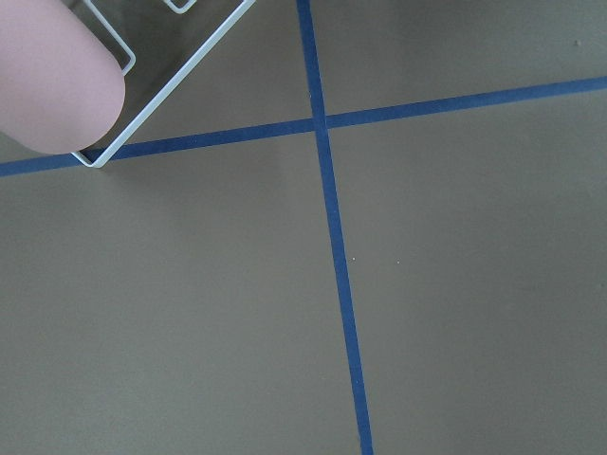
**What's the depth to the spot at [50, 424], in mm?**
344 millimetres from the camera.

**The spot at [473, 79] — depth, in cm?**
33.5 centimetres or so.

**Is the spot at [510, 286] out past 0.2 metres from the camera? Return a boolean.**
True

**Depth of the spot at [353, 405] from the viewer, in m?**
Roughly 0.352 metres.

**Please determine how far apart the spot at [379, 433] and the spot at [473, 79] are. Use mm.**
Around 287 millimetres.

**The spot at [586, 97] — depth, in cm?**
About 33.9 centimetres.

